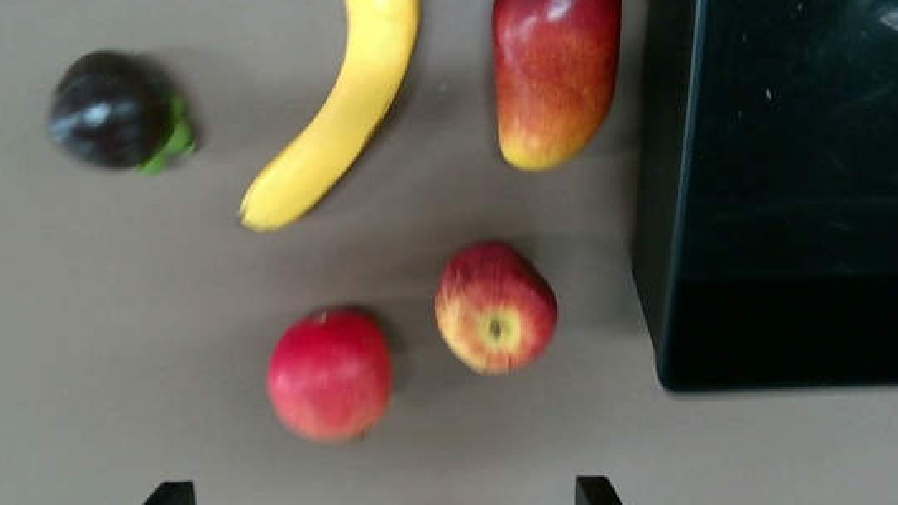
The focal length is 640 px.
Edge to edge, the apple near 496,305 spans 74mm.
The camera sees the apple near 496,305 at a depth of 355mm.
